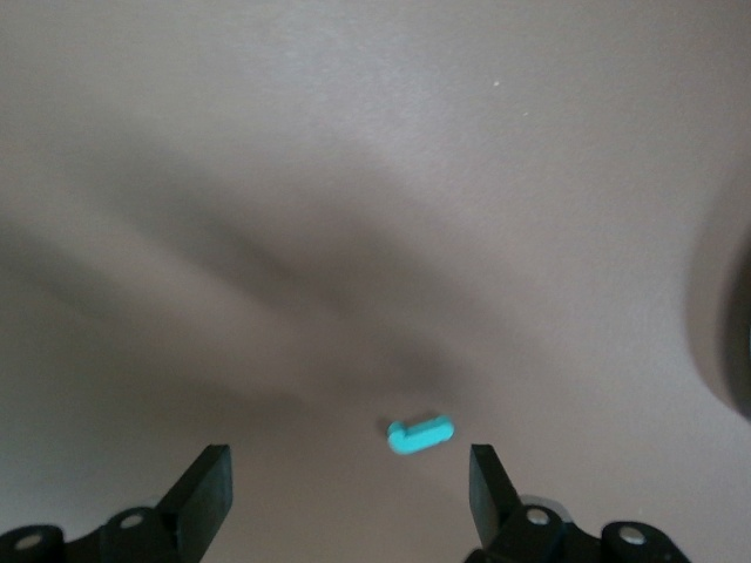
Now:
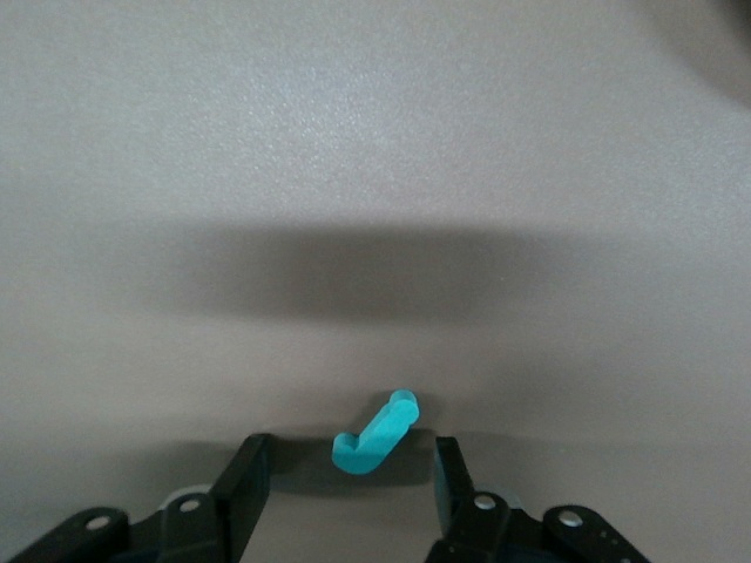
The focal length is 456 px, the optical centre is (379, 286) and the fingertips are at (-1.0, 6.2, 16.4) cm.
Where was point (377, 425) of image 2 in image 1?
[423, 431]
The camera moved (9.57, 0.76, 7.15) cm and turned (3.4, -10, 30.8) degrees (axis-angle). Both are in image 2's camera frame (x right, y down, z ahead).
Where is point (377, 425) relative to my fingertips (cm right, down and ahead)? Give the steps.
In image 1: (423, 431)
Lens distortion: small
Without the rotation = (423, 431) rotated by (-3.4, 10, -30.8) degrees = (585, 400)
Shift in x = 585 − 377 = 208 px
Pixels from centre = 585 − 379 = 206 px
Depth = (focal length × move right − pixels from centre × move ahead) ÷ shift = (456 × 9.57 − 206 × 7.15) ÷ 208 = (4363.92 − 1472.9) ÷ 208 = 2891.02 ÷ 208 = 13.9 cm
Right of the camera = (x − centre x) × depth ÷ focal length = (377 − 379) × 13.9 ÷ 456 = -0.1 cm
Down from the camera = (y − centre y) × depth ÷ focal length = (425 − 286) × 13.9 ÷ 456 = 4.2 cm
From the fingertips = (right, down, depth) − fingertips = (-0.1, 4.2, 13.9) − (-1.0, 6.2, 16.4) = (0.9, -2.0, -2.5) cm
Would the fingertips close on that exact spot? no
